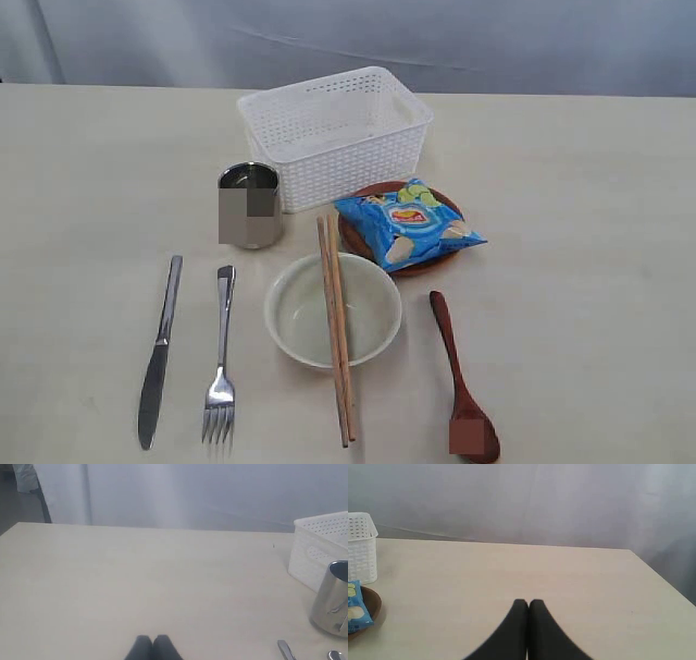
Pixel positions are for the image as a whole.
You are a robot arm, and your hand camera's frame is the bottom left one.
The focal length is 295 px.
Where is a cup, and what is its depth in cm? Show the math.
Position in the image: (331, 599)
Edges: (328, 564), (328, 633)
Apparent span = 633 − 564 = 69 px
Real span ≈ 8.7 cm
Distance from the camera = focal length × real span ÷ apparent span = 295 × 8.7 ÷ 69 = 37.2 cm
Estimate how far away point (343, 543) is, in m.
0.555
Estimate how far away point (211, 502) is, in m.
0.922
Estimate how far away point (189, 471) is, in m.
0.870
